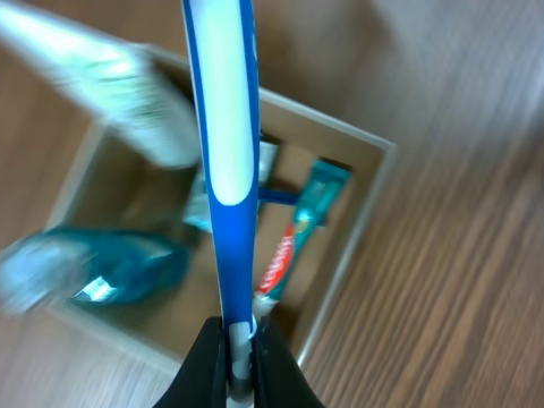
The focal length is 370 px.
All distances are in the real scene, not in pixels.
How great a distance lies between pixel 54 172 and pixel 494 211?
1.325ft

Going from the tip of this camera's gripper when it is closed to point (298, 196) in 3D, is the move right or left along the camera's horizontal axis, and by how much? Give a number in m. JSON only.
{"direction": "right", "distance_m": 0.031}

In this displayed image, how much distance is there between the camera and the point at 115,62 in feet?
0.450

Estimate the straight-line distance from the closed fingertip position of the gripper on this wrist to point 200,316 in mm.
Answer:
248

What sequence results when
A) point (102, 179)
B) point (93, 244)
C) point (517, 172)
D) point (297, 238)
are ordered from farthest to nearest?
point (517, 172), point (297, 238), point (102, 179), point (93, 244)

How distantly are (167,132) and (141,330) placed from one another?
5.91 inches

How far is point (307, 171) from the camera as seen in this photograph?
1.091ft

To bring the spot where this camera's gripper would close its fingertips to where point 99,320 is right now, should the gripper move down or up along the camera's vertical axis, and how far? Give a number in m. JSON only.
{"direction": "down", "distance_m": 0.043}

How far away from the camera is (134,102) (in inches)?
6.57

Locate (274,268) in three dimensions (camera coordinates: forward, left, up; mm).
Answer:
(305, -2, -53)

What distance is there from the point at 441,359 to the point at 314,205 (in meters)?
0.168

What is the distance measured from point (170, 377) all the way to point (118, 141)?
214 mm

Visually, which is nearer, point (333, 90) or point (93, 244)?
point (93, 244)

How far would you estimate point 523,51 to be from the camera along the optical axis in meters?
0.336

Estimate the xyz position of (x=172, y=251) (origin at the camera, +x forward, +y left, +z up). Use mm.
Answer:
(291, 80, -38)

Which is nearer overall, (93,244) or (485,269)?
(93,244)

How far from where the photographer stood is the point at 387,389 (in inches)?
12.47

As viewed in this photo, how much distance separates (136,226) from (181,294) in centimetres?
7.6

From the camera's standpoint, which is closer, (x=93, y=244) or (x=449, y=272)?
(x=93, y=244)

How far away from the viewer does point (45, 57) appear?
14.0 centimetres

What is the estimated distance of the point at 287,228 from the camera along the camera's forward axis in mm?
311

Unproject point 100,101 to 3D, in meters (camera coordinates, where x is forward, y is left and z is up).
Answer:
(0.169, 0.082, 0.049)

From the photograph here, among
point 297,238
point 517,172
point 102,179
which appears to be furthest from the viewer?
point 517,172

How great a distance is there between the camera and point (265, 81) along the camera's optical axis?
0.343 m

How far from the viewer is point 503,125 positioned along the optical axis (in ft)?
1.087

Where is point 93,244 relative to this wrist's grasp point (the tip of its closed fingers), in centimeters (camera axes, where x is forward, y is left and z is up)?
(10.7, 9.3, 1.1)

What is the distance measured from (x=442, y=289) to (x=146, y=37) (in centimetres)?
35.7
